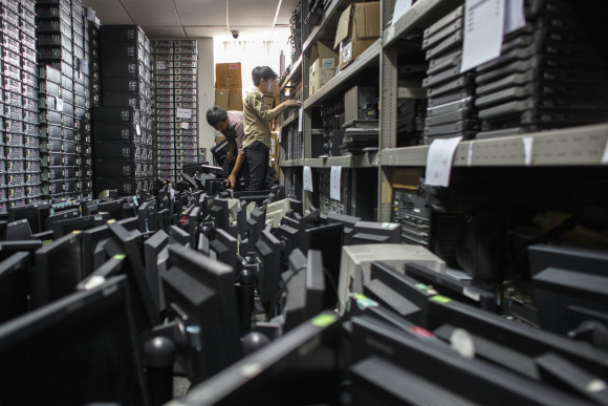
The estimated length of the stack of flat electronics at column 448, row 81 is 38 cm.
